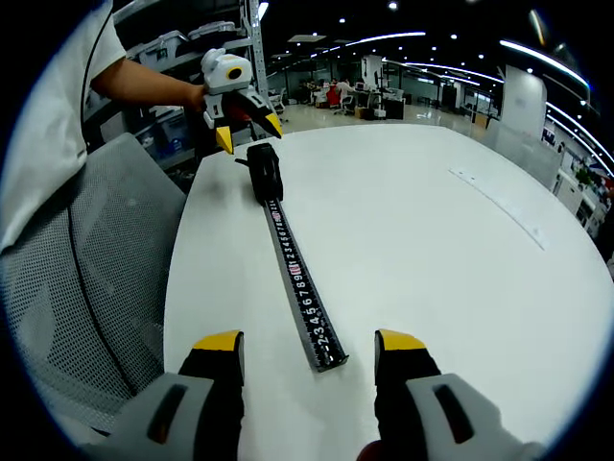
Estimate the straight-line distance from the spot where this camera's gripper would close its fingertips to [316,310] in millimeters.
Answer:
44

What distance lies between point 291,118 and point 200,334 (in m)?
4.881

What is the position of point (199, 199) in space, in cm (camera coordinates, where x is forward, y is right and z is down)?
(35.5, -22.1, -7.6)

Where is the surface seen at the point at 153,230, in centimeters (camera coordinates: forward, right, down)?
(25.5, -25.1, -1.1)

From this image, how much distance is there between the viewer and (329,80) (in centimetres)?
470.9

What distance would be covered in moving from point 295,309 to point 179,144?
4.301 feet

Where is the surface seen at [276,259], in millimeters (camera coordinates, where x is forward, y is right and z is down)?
(229, -38, 25)

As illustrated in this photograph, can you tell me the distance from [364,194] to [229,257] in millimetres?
223

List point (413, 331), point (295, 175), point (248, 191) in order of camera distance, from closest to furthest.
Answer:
point (413, 331) < point (248, 191) < point (295, 175)

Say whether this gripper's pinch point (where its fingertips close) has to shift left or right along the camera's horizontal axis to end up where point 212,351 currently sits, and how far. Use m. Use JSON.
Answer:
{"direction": "left", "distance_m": 0.052}

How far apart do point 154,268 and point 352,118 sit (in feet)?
15.151

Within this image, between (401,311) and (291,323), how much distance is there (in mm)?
103

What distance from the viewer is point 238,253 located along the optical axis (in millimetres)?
241

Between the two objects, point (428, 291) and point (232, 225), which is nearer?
point (428, 291)

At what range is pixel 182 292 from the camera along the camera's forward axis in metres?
0.199

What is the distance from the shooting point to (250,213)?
0.981 ft

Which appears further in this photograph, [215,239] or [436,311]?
[215,239]

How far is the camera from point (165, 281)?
23.8 cm

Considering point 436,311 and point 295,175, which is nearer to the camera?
point 436,311

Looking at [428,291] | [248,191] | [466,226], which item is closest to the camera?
[428,291]

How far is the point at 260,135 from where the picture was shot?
1015 mm

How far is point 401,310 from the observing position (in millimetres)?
169

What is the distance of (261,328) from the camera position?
0.551 feet

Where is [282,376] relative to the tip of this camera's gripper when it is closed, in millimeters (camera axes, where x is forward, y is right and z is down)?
(10, -26, 51)

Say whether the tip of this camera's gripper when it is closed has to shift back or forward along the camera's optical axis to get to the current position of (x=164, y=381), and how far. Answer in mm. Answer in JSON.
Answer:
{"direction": "back", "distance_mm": 78}

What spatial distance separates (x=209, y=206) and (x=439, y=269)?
0.365 m

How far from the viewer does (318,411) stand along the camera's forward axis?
112 millimetres
